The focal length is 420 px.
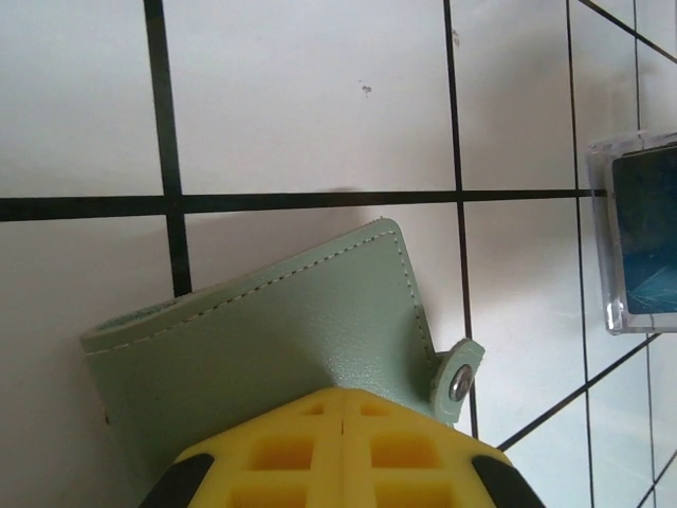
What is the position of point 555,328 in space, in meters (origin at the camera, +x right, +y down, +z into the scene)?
(0.102, 0.034, 0.194)

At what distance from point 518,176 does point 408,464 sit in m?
0.138

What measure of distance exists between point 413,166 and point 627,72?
0.216 meters

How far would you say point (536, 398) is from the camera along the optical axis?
0.598 feet

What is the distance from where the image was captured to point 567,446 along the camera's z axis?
0.662 feet

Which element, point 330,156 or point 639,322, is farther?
point 639,322

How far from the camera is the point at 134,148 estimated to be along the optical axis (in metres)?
0.082

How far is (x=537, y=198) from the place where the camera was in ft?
0.602

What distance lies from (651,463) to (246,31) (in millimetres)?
352

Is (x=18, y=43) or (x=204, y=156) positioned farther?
(x=204, y=156)

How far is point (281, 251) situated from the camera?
10.3 cm

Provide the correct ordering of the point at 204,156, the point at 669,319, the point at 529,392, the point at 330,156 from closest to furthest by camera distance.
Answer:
the point at 204,156
the point at 330,156
the point at 529,392
the point at 669,319

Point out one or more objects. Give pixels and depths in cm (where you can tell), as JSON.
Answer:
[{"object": "clear-walled box", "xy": [635, 234]}, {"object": "card holder", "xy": [264, 343], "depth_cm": 8.1}]

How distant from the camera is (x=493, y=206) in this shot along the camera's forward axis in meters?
0.162

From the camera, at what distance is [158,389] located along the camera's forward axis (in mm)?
70

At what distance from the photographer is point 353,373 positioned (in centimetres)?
9.4

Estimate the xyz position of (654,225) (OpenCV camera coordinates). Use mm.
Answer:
(163, -16, 212)

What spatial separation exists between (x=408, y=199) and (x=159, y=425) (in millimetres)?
93
